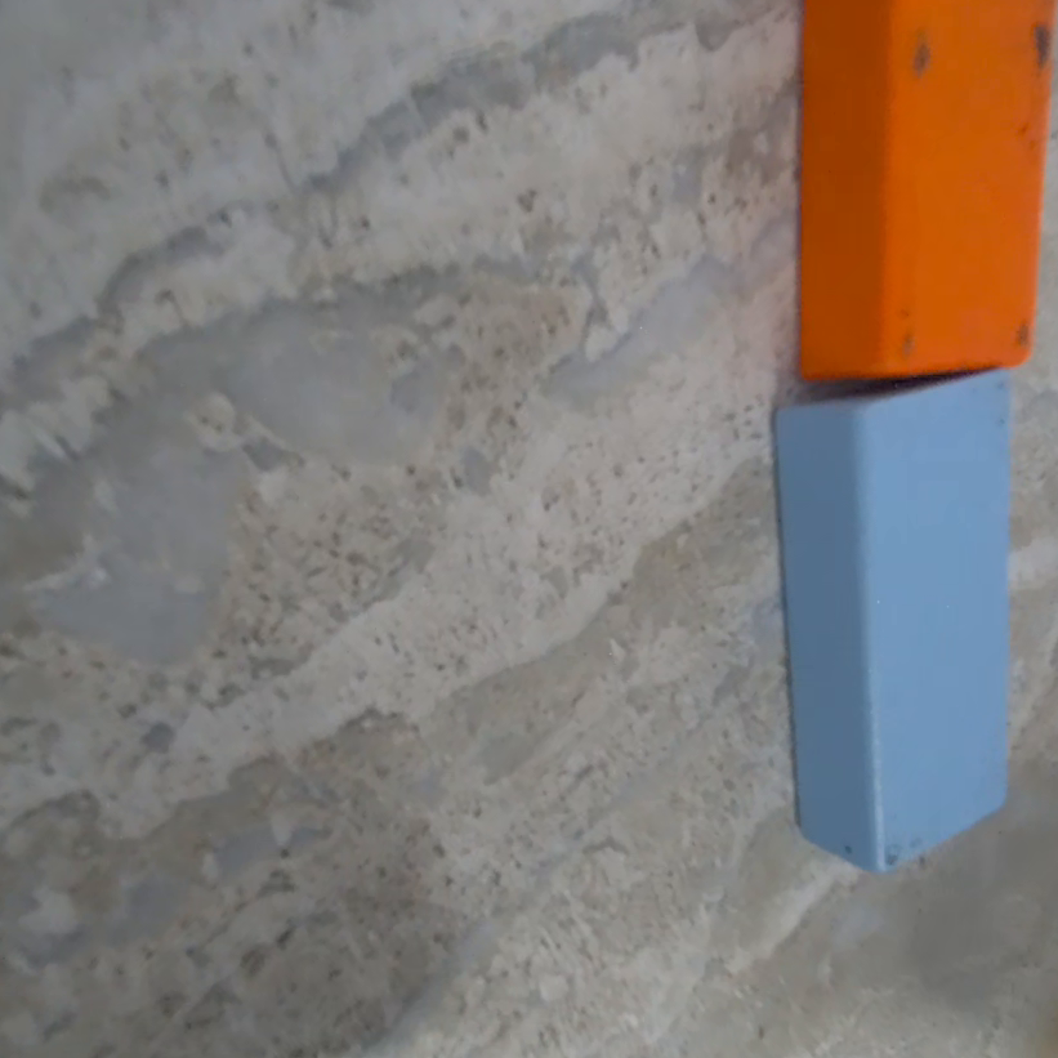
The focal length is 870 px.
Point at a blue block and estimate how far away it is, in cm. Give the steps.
Position in the image: (896, 467)
Edge pixels: (893, 389), (893, 866)
Size in the image = 866 - 389 = 477 px
Physical size ≈ 6.0 cm
Depth = focal length × physical size / size in the image = 870 × 6.0 / 477 = 10.9 cm
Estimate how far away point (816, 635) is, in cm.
11.8
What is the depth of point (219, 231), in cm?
8.1
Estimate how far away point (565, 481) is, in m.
0.102
